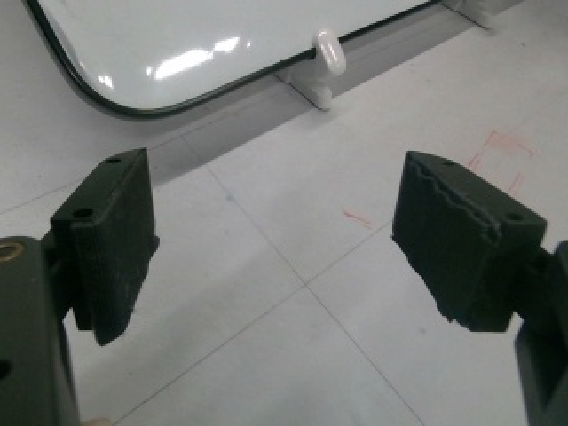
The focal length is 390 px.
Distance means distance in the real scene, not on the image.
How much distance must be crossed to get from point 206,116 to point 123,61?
6.1 cm

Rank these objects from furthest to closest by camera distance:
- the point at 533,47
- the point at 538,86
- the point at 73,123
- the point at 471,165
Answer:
the point at 533,47 > the point at 538,86 > the point at 471,165 > the point at 73,123

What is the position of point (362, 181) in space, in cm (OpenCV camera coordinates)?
(3.7, -1.5, 18.9)

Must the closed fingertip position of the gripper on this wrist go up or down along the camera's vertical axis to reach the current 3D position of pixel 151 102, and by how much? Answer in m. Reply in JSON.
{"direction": "up", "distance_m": 0.038}

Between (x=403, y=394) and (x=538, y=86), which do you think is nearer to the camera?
(x=403, y=394)

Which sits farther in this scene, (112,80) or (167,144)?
(167,144)

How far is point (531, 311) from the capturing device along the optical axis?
0.08m

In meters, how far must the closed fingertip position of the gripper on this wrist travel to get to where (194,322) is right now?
0.06

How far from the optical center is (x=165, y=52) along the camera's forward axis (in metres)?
0.15

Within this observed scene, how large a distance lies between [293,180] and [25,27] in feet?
0.60

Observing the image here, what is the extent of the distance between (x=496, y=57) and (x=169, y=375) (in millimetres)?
286

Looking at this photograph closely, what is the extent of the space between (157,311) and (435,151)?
161 millimetres

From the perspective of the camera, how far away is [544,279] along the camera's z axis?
0.08 m

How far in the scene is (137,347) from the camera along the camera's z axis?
0.416 ft

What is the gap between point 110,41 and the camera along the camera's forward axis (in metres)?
0.14

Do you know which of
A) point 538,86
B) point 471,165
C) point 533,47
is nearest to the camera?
point 471,165

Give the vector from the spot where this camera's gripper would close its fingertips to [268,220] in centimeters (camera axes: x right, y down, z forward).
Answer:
(-0.2, 0.8, 5.8)

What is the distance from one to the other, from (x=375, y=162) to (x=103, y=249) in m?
0.15

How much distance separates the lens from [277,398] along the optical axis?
5.00 inches

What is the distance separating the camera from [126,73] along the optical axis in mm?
139

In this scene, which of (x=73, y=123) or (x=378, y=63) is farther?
(x=378, y=63)

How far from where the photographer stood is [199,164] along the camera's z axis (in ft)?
0.58

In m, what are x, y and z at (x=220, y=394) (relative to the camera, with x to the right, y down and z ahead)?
(-0.021, 0.059, 0.124)

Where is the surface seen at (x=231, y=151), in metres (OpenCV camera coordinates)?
(-0.026, -0.030, 0.185)

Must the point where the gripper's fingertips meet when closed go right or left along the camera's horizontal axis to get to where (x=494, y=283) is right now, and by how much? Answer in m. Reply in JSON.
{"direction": "right", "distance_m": 0.047}

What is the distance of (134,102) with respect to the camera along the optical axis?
5.54 inches

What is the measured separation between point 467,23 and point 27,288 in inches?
13.00
